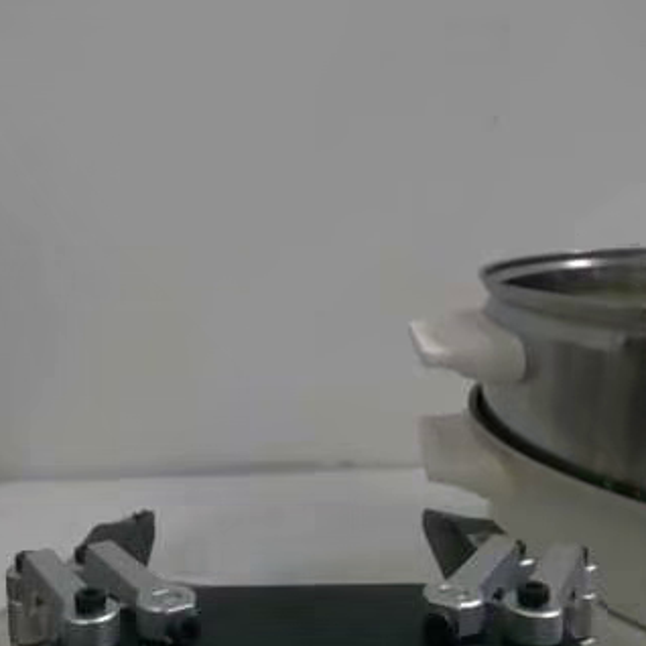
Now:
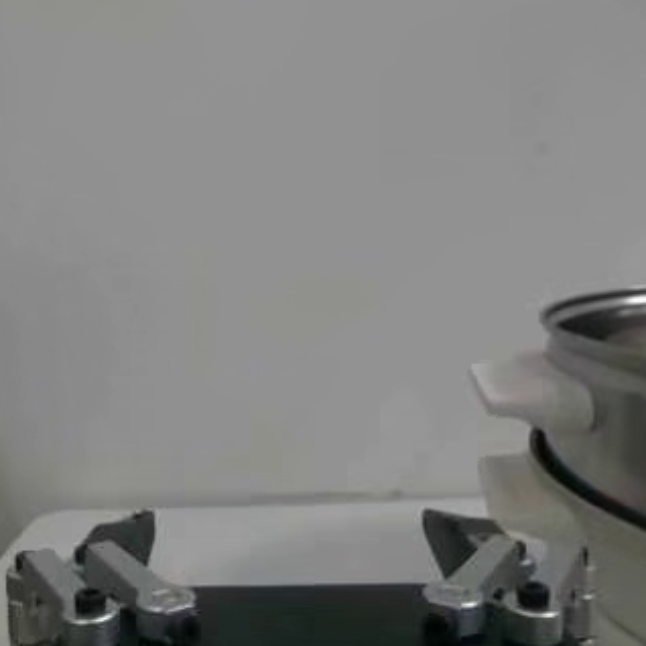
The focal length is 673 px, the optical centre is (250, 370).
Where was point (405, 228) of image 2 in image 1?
[357, 196]
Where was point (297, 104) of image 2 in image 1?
[249, 67]
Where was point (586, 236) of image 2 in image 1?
[536, 207]
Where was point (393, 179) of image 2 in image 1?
[345, 146]
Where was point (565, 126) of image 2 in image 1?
[517, 96]
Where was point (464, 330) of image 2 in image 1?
[415, 300]
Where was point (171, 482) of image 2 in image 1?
[122, 454]
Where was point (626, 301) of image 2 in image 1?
[567, 265]
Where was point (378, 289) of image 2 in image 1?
[331, 258]
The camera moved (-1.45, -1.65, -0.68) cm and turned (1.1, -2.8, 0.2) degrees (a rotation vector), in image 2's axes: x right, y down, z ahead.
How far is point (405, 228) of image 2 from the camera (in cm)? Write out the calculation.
Same point in image 1: (357, 196)
Lens distortion: small
Without the rotation = (357, 196) rotated by (-1.1, 2.8, -0.2) degrees = (390, 208)
Shift in y = 208 - 228 = -20 px
Pixels from centre = 208 - 370 = -162 px
Depth = (focal length * move down - pixels from centre * move ahead) / shift = (673 * (-1.65) - (-162) * (-0.68)) / (-20) = (-1110.45 - 110.16) / (-20) = -1220.61 / (-20) = 61.0 cm
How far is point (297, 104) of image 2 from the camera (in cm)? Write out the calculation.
Same point in image 1: (249, 67)
Lens distortion: small
Without the rotation = (249, 67) rotated by (-1.1, 2.8, -0.2) degrees = (281, 82)
Shift in y = 82 - 104 = -22 px
Pixels from centre = 82 - 370 = -288 px
Depth = (focal length * move down - pixels from centre * move ahead) / shift = (673 * (-1.65) - (-288) * (-0.68)) / (-22) = (-1110.45 - 195.84) / (-22) = -1306.29 / (-22) = 59.4 cm
